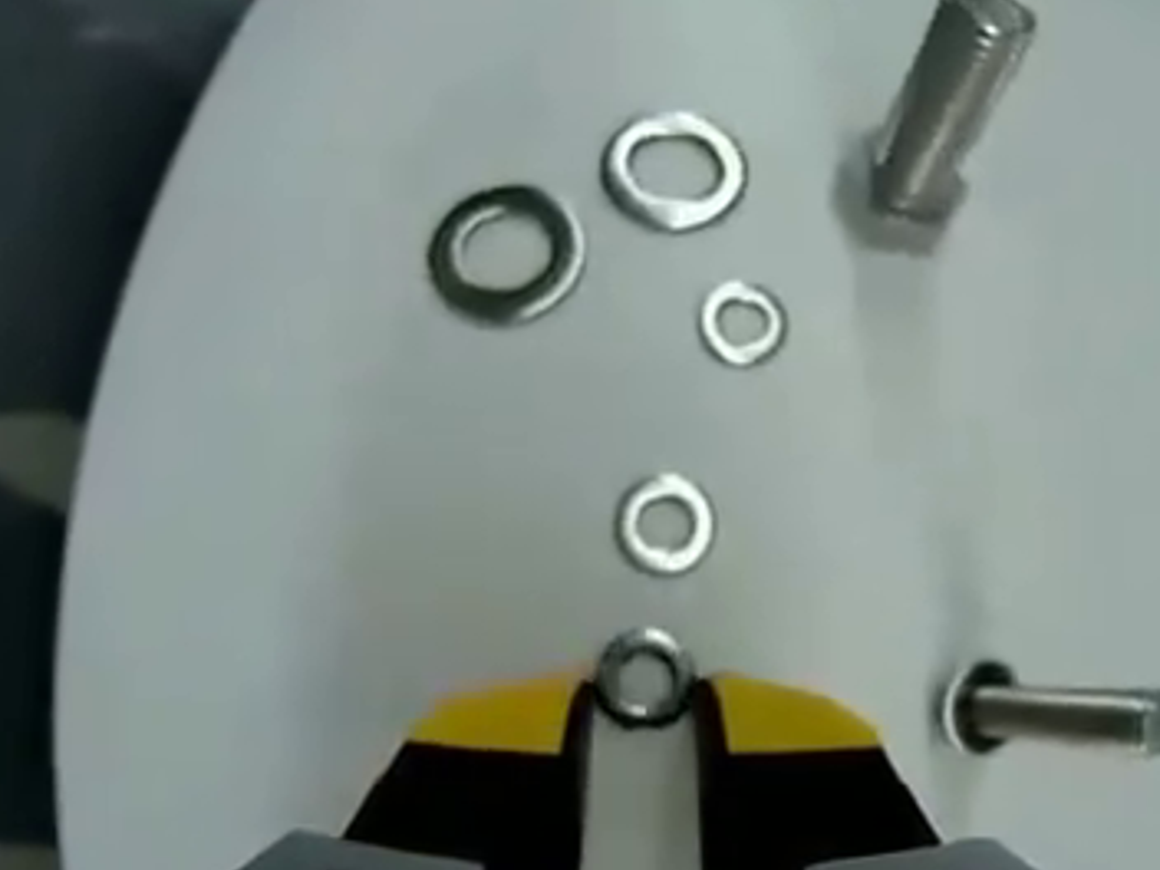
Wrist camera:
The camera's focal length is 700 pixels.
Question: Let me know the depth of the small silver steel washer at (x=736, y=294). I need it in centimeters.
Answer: 15.3 cm

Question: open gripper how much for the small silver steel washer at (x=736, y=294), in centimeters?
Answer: 1.9 cm

